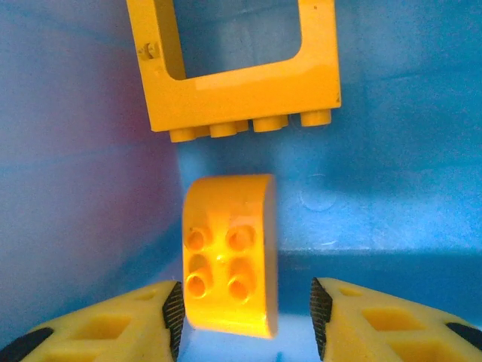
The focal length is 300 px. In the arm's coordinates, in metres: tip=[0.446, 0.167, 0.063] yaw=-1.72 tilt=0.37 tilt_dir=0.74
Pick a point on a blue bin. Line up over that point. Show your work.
Blue bin: pixel (399, 181)
Spot straight below the gripper: (259, 267)
Gap right in the picture ≈ 0.049 m
Gap up in the picture ≈ 0.029 m
Picture right, in the arm's axes = (cos(yaw), sin(yaw)) = (cos(-1.72), sin(-1.72)) = (-0.149, -0.989)
Picture up, in the arm's axes = (-sin(yaw), cos(yaw)) = (0.989, -0.149)
Move = gap right · picture right + gap up · picture up = 0.049 · (-0.149, -0.989) + 0.029 · (0.989, -0.149) = (0.021, -0.053) m
New position = tip + move = (0.446, 0.167) + (0.021, -0.053) = (0.467, 0.114) m
Distance to move = √(0.021² + (-0.053)²) = 0.057 m
Lined up to begin with (within 0.02 m)? 0.057 ≥ 0.02, so no
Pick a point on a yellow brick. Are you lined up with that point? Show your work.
Yellow brick: pixel (230, 253)
Spot straight below the gripper: (259, 267)
Gap right in the picture ≈ -0.012 m
Gap up in the picture ≈ 0.003 m
Picture right, in the arm's axes = (cos(yaw), sin(yaw)) = (cos(-1.72), sin(-1.72)) = (-0.149, -0.989)
Picture up, in the arm's axes = (-sin(yaw), cos(yaw)) = (0.989, -0.149)
Move = gap right · picture right + gap up · picture up = -0.012 · (-0.149, -0.989) + 0.003 · (0.989, -0.149) = (0.005, 0.011) m
New position = tip + move = (0.446, 0.167) + (0.005, 0.011) = (0.451, 0.178) m
Distance to move = √(0.005² + 0.011²) = 0.012 m
Lined up (within 0.02 m)? 0.012 < 0.02, so yes
